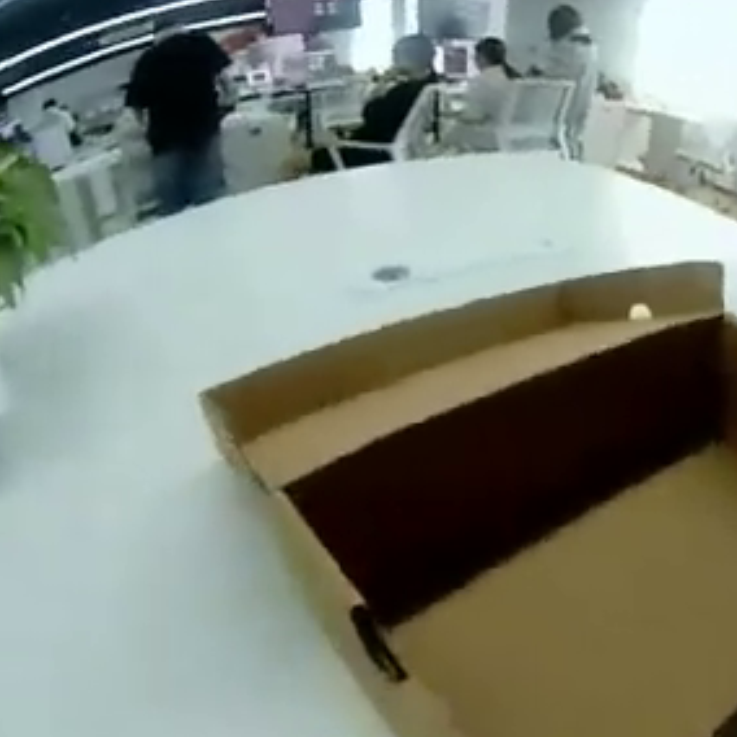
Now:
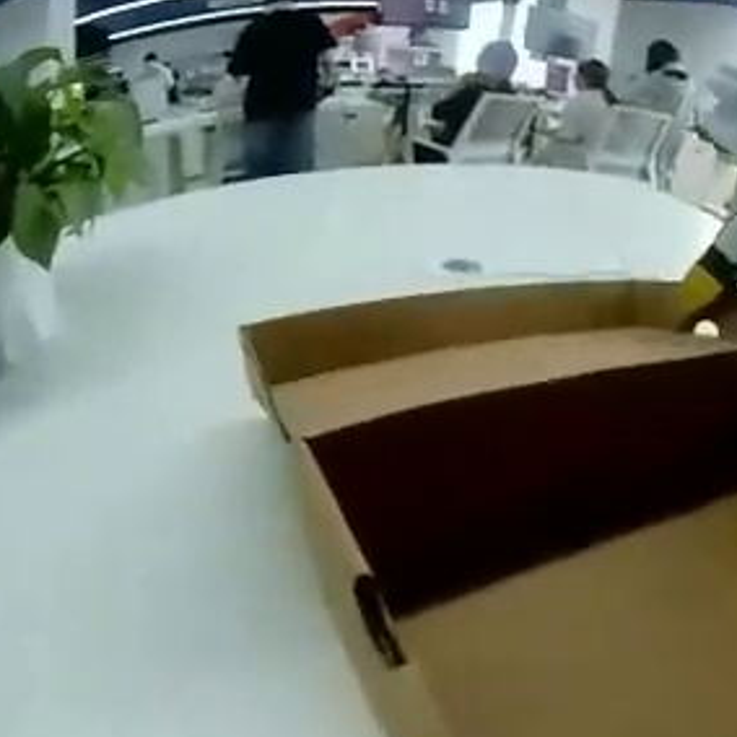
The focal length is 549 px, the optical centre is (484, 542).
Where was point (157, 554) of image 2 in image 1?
[155, 610]
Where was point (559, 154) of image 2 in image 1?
[467, 136]
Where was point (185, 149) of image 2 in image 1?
[95, 190]
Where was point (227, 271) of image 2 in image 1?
[164, 315]
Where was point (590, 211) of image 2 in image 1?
[508, 195]
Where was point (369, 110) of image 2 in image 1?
[273, 122]
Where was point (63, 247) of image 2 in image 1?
[0, 322]
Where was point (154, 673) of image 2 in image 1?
[178, 724]
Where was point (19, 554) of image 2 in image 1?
[21, 634]
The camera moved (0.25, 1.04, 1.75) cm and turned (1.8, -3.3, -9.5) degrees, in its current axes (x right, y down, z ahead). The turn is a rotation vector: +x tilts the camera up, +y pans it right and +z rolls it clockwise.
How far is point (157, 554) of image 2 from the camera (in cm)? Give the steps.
In image 1: (155, 610)
Lens distortion: too large to triangulate
Depth ≈ 24.6 cm
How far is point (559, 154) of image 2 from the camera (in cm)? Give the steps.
In image 1: (467, 136)
Lens distortion: too large to triangulate
Depth ≈ 260.5 cm
